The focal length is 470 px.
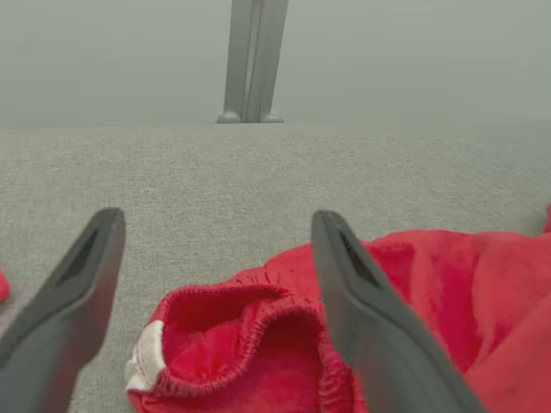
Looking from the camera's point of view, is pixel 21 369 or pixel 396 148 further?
pixel 396 148

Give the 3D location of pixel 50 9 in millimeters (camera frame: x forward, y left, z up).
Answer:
(576, 297, 265)

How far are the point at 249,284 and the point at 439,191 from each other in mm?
211

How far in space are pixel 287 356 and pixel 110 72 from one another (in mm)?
578

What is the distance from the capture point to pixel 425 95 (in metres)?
0.81

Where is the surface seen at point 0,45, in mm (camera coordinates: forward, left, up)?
(584, 374, 223)

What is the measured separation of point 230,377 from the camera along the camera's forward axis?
17.3 centimetres

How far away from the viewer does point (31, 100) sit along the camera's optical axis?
0.64 m

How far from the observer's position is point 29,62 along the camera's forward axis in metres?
0.61

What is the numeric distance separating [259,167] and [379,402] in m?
0.29

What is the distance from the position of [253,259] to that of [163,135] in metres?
0.18

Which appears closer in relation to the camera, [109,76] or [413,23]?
[109,76]

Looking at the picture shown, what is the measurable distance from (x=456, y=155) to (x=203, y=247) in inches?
10.02

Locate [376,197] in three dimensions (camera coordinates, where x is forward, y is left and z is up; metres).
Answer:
(0.342, -0.070, 0.007)

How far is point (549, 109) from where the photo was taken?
88.9 centimetres

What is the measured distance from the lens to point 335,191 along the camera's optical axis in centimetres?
34.1

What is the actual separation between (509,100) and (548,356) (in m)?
0.77

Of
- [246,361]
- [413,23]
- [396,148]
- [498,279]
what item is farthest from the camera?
[413,23]

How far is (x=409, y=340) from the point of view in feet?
0.25

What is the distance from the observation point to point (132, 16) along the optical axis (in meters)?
0.61

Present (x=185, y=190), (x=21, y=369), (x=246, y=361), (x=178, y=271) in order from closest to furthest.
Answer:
(x=21, y=369) → (x=246, y=361) → (x=178, y=271) → (x=185, y=190)

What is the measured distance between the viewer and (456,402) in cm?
6.6

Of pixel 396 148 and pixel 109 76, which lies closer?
pixel 396 148
